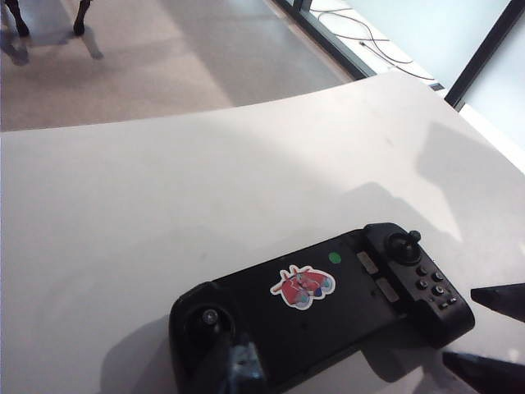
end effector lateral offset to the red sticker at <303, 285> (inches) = right by 1.3
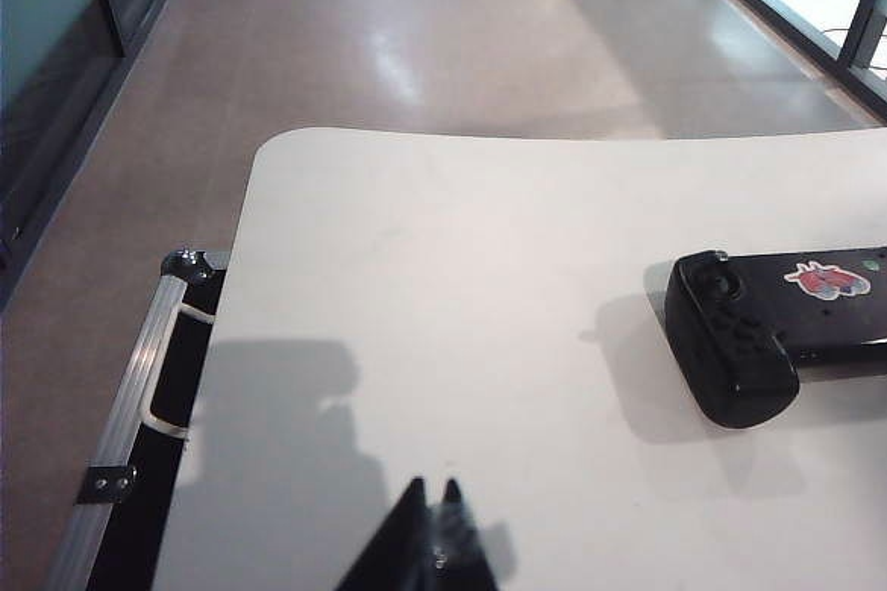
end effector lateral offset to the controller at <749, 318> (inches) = right by 5.7
